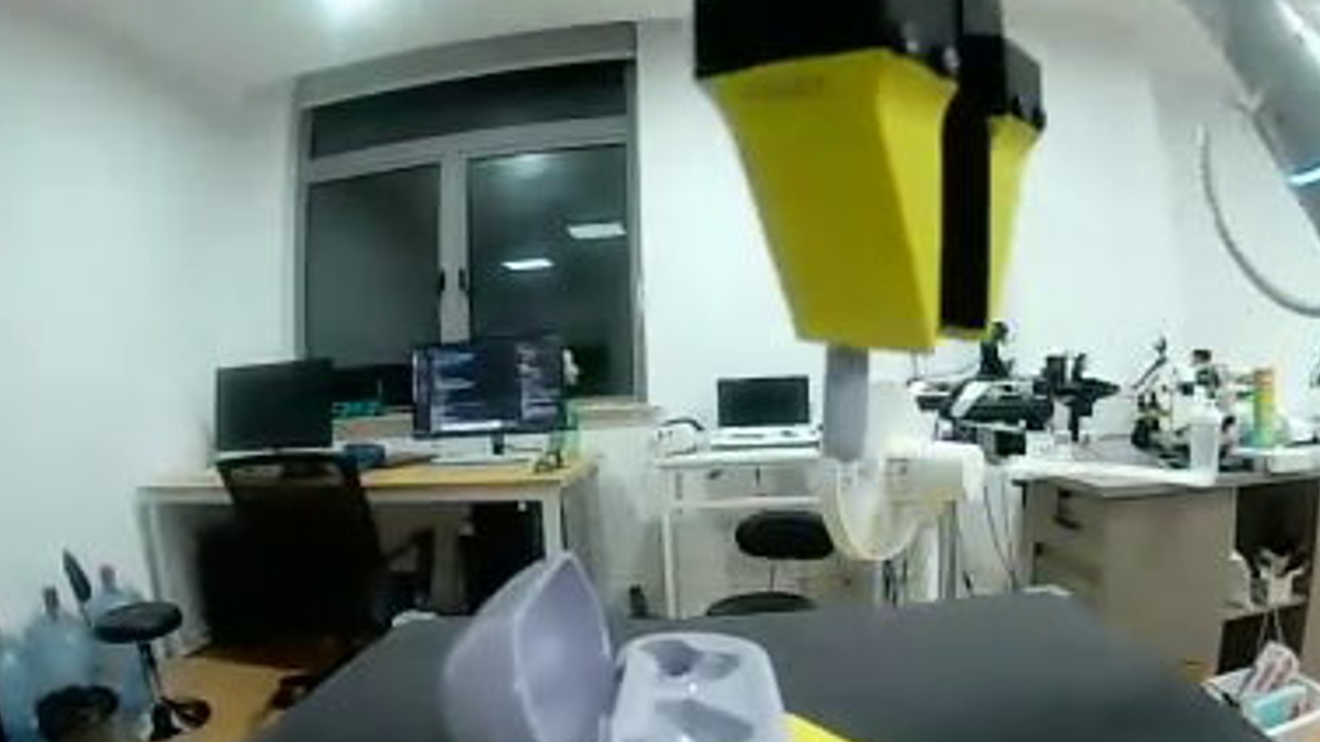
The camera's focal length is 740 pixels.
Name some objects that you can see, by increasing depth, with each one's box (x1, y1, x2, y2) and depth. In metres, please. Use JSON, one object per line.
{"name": "clear plastic water bottle", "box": [84, 564, 154, 735], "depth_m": 1.687}
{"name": "black round stool", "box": [91, 602, 210, 742], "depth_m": 1.695}
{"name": "black office chair", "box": [217, 452, 434, 707], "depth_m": 1.819}
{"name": "black office chair", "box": [707, 511, 833, 616], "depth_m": 2.079}
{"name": "computer monitor", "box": [214, 360, 333, 458], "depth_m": 2.595}
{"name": "computer monitor", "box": [413, 336, 567, 452], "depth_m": 2.596}
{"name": "computer monitor", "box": [718, 374, 812, 430], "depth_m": 2.660}
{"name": "laptop", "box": [707, 374, 819, 452], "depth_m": 2.663}

